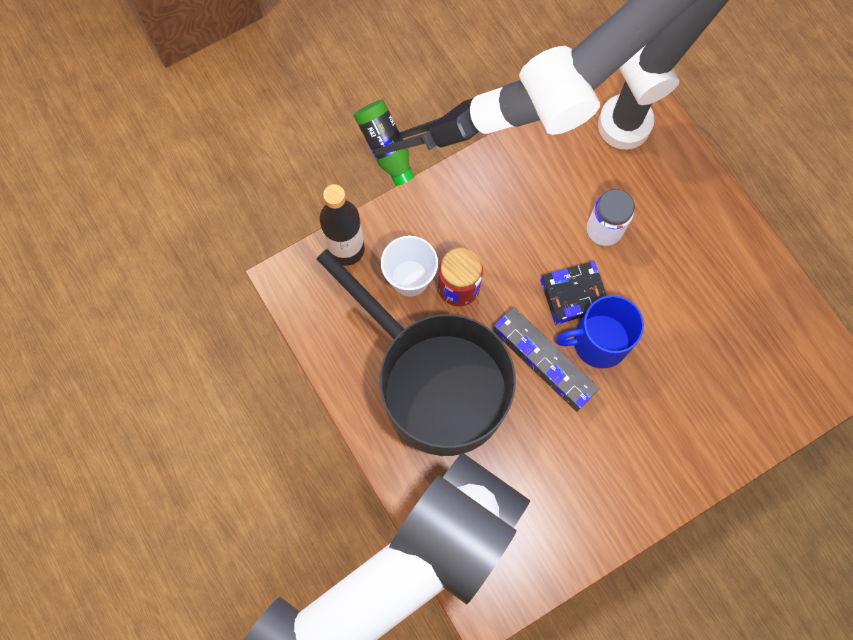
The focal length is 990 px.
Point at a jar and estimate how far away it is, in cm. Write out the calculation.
Pixel: (460, 276)
Opposite edges: (438, 272), (480, 280)
Apparent size = sqrt((480 - 438)^2 + (280 - 272)^2) = 43 px
Physical size: about 6.5 cm
Distance from the camera = focal length * physical size / apparent size = 990 * 6.5 / 43 = 149.7 cm
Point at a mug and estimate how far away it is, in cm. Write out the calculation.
Pixel: (607, 331)
Opposite edges: (580, 357), (634, 304)
Apparent size = sqrt((634 - 580)^2 + (357 - 304)^2) = 76 px
Physical size: about 11.8 cm
Distance from the camera = focal length * physical size / apparent size = 990 * 11.8 / 76 = 153.7 cm
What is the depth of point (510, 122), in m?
1.182
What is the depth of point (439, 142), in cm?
123.4
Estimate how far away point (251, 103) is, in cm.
254.7
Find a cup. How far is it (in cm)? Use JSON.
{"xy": [409, 264], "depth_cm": 160.8}
